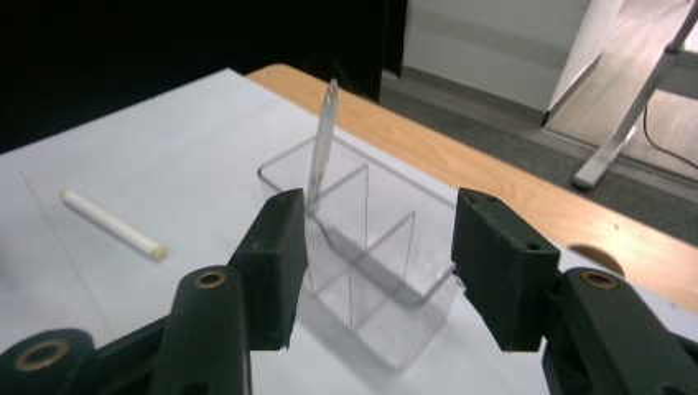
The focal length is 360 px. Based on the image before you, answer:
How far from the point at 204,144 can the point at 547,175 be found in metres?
1.264

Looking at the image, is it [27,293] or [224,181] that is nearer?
[27,293]

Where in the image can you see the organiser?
(362,247)

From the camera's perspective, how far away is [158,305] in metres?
0.271

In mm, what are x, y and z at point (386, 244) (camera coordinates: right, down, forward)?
(26, 32, 243)

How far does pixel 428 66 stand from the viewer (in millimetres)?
1759

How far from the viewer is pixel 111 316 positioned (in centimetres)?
26.5

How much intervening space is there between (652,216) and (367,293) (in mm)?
1369

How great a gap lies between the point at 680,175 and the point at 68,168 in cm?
175.8

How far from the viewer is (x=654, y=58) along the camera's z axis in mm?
1987

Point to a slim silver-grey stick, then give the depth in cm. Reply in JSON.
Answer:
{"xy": [323, 140], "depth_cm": 24.7}

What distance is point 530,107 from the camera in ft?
4.986

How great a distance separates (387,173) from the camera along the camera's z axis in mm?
225

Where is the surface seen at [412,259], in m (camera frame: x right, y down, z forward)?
(0.044, 0.043, 0.249)

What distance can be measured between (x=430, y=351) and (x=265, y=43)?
1201 millimetres

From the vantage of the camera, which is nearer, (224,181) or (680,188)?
(224,181)

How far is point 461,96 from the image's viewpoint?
169.6 centimetres

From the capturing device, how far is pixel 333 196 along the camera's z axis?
0.230m

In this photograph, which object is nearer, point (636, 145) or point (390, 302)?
point (390, 302)
